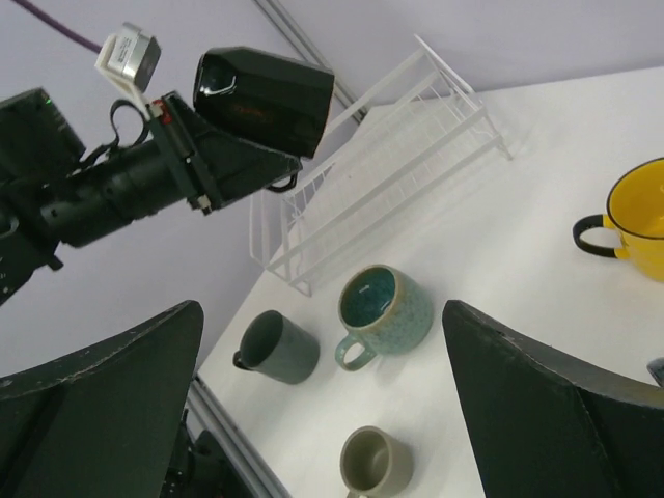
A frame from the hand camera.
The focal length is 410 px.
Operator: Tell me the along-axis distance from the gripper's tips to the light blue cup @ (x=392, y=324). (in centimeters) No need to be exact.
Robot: 16 cm
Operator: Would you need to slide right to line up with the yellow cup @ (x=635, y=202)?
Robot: Yes
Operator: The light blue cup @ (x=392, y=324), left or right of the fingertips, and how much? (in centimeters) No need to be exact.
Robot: Right: 8 cm
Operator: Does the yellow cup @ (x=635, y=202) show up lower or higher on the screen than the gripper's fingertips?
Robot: Higher
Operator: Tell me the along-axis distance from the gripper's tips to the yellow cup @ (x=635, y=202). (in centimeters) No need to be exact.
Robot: 20 cm
